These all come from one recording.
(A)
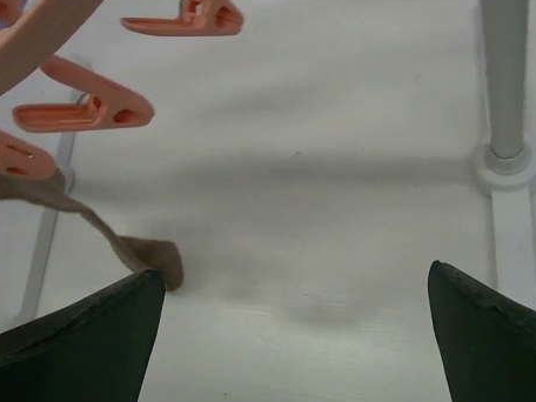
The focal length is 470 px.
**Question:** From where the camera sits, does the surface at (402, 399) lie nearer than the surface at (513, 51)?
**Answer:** No.

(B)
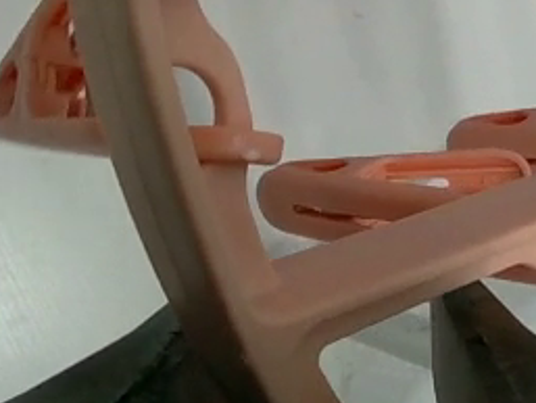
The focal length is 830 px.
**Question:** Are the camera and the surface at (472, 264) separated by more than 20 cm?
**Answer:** No.

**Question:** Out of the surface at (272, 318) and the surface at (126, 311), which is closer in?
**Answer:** surface at (272, 318)

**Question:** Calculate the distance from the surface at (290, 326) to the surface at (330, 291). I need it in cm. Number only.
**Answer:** 0.8

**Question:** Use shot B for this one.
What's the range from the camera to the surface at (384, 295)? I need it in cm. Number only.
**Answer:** 10.6

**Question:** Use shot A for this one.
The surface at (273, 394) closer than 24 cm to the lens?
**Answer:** No.

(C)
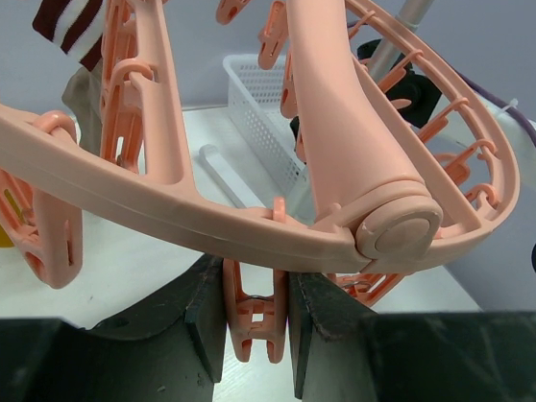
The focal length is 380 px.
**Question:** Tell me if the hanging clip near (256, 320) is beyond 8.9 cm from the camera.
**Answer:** Yes.

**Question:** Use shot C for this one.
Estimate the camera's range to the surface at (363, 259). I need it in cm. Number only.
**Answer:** 11.1

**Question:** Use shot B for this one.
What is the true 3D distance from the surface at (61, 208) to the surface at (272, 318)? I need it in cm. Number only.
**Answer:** 36.5

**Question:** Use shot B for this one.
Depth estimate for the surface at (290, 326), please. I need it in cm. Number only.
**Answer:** 9.9

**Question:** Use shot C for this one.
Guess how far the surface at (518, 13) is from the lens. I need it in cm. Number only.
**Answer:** 58.1

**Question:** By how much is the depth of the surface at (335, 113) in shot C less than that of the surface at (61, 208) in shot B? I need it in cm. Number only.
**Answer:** 32.2

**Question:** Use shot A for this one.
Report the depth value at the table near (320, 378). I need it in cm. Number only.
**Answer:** 38.7

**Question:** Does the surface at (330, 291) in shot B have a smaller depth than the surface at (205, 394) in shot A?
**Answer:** Yes.

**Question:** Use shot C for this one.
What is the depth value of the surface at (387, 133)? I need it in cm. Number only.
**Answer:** 11.8

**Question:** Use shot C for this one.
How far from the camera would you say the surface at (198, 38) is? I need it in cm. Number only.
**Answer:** 61.8

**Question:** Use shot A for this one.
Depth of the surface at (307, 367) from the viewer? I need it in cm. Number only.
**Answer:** 39.5

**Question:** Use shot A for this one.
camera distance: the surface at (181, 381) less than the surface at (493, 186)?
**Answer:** No.

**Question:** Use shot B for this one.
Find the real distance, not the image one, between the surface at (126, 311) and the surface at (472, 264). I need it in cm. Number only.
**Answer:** 38.1

